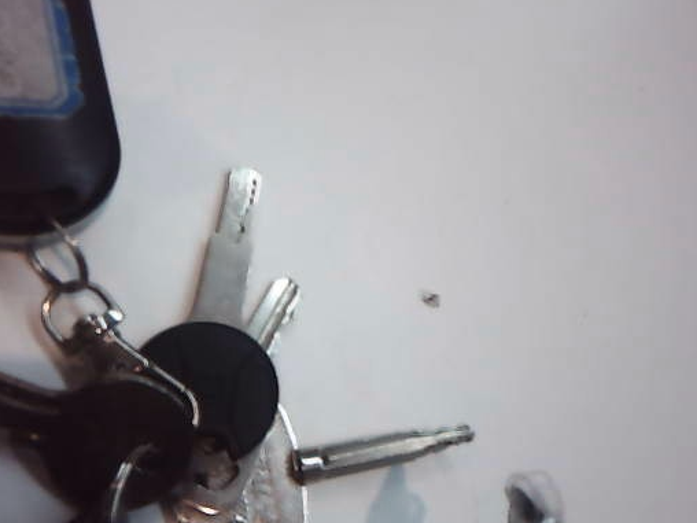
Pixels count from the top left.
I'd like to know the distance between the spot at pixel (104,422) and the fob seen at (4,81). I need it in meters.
It comes to 0.058 m.
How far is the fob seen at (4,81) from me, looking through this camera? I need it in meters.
Its depth is about 0.105 m.
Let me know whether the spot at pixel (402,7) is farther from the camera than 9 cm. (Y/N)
Y
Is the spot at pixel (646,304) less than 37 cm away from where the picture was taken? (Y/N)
Y
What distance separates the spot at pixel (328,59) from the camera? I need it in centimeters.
Maybe 16.5 cm.
